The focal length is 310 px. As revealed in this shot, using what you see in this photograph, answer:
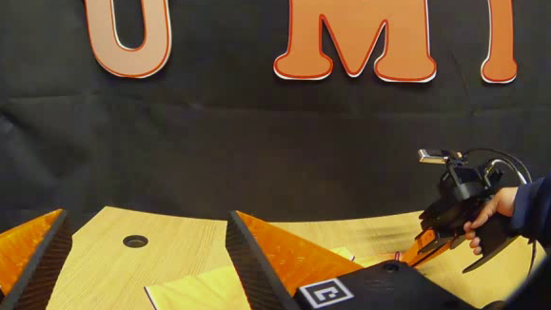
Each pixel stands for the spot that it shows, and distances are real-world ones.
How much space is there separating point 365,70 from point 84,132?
71.0cm

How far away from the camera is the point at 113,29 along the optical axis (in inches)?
22.62

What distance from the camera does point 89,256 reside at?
20.75 inches

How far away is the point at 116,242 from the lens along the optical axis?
604mm

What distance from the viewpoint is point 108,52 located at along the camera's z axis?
23.48 inches

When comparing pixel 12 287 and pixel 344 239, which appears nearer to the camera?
pixel 12 287

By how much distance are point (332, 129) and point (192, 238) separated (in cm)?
42.4

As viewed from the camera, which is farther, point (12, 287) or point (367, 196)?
point (367, 196)

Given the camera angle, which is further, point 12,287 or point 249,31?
point 249,31

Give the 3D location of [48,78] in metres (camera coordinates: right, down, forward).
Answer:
(-0.589, -0.213, 0.608)

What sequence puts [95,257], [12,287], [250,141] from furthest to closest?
[250,141]
[95,257]
[12,287]

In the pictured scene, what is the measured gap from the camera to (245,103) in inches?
26.02

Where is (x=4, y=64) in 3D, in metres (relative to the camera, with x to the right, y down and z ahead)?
(-0.757, -0.267, 0.570)

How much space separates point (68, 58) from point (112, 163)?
0.34m

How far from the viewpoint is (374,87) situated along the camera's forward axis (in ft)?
2.14

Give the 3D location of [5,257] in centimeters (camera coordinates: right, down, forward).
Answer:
(-9.0, 5.3, 7.5)

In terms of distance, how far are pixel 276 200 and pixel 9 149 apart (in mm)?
776

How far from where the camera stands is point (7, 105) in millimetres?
613

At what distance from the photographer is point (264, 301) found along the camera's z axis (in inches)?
4.02

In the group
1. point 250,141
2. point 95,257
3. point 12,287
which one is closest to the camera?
point 12,287

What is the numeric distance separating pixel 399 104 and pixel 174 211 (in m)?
0.62

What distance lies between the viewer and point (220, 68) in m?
0.62

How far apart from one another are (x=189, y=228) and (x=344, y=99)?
1.638ft
